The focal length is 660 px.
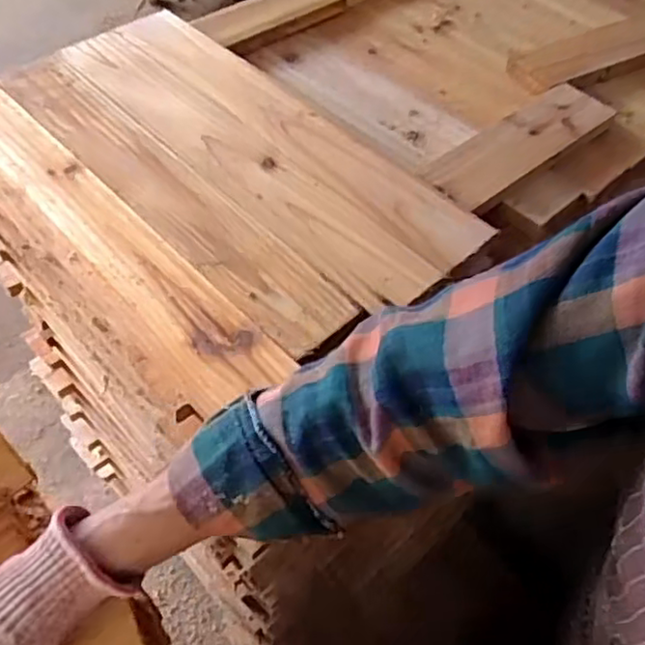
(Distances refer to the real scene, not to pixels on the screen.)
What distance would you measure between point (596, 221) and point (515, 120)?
1.459ft

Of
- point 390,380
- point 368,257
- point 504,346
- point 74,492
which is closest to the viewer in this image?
point 504,346

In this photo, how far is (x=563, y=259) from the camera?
289 mm

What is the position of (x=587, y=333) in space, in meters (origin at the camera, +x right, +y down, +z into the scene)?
(0.112, 0.005, 0.278)

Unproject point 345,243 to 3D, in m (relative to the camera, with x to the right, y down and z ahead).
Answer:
(0.019, -0.065, 0.548)

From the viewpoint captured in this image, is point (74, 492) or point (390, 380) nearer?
point (390, 380)

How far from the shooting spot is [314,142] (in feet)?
2.077

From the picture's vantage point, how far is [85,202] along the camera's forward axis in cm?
56.7

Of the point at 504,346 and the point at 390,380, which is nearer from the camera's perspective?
the point at 504,346

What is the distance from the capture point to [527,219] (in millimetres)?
628

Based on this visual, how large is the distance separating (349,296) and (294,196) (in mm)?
123

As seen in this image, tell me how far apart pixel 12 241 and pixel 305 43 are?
0.428 meters

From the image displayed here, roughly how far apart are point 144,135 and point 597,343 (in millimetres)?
491

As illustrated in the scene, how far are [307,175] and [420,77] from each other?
0.284 metres

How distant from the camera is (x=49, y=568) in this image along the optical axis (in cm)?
34.1

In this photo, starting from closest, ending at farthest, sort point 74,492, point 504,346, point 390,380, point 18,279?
1. point 504,346
2. point 390,380
3. point 18,279
4. point 74,492

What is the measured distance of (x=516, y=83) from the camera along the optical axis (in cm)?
77.0

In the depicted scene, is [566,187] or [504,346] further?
[566,187]

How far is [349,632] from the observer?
1187 millimetres

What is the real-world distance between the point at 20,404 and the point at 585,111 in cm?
137.3

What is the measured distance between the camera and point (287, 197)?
58.0cm

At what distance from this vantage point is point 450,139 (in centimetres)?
70.8

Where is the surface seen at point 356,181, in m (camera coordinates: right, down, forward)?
(0.031, -0.128, 0.597)
